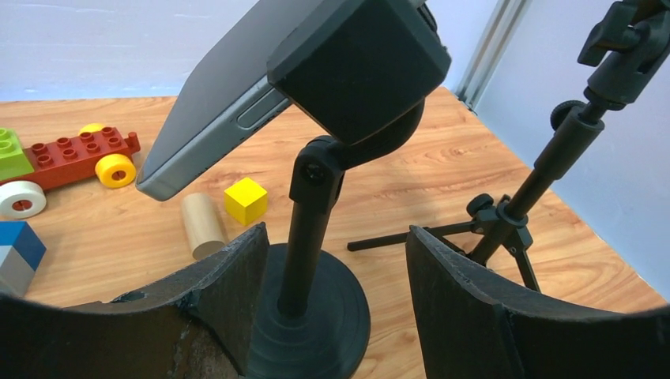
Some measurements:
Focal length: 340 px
[request] Which way should the camera pan to bring the blue brick at pixel x=20, y=237 to the centre of the view, left or right?
[reply] left
[request] To protect a centred gripper from the black stand at pixel x=638, y=45, on which side should a bumper pad go, right or left?
[reply] right
[request] Scanning the camera image from right to left, does the blue brick at pixel x=20, y=237 show up earlier than the gripper?
[reply] no
[request] If you covered the half of the photo that does show the phone at pixel x=229, y=103, which half would stay visible, left or right?
[reply] right
